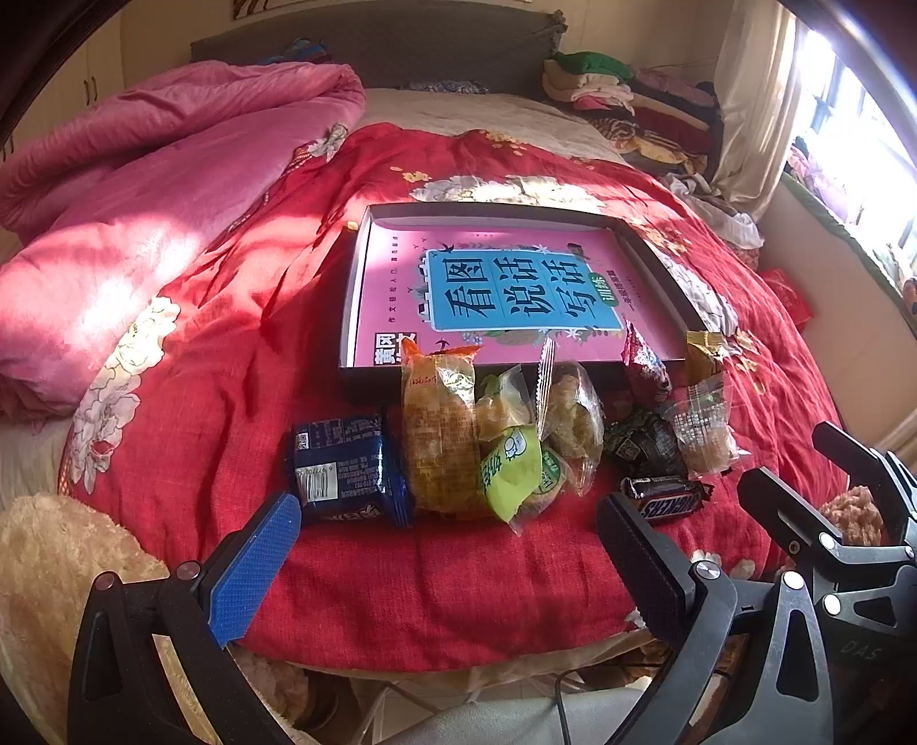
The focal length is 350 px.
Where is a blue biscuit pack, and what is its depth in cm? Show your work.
Pixel: (345, 469)
Endpoints: (343, 418), (354, 520)
Span in pixels = sqrt((354 - 343)^2 + (520 - 418)^2) = 103 px
Real span ≈ 5.8 cm
Depth = focal length * real span / span in pixels = 350 * 5.8 / 103 = 19.7 cm
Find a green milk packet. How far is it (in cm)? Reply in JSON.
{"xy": [510, 471], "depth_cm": 16.2}
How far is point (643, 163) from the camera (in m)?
1.231
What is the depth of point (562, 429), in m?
0.190
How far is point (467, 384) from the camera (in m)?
0.191
